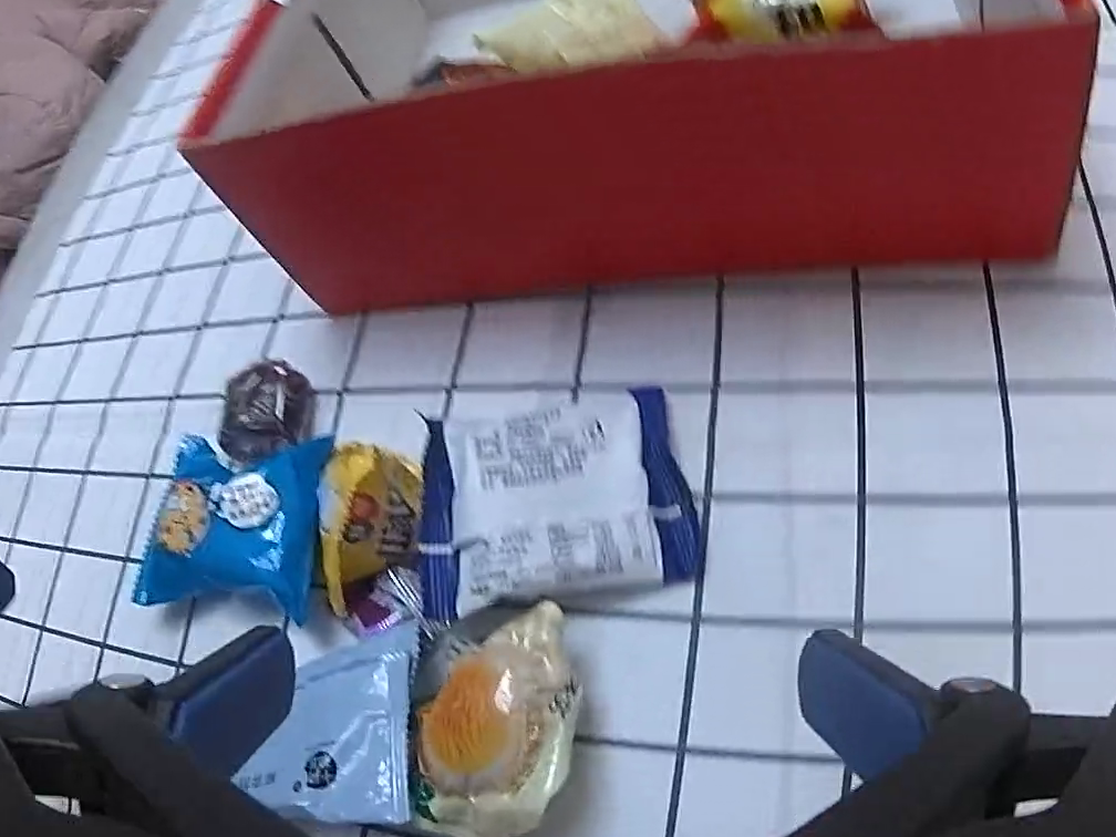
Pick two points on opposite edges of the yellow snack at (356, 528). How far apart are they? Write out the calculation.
Actual span ≈ 3.0 cm
Endpoints: (321, 528), (415, 530)
Apparent span = sqrt((415 - 321)^2 + (530 - 528)^2) = 94 px
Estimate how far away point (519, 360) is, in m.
0.293
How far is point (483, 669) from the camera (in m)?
0.216
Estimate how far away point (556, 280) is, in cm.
29.1
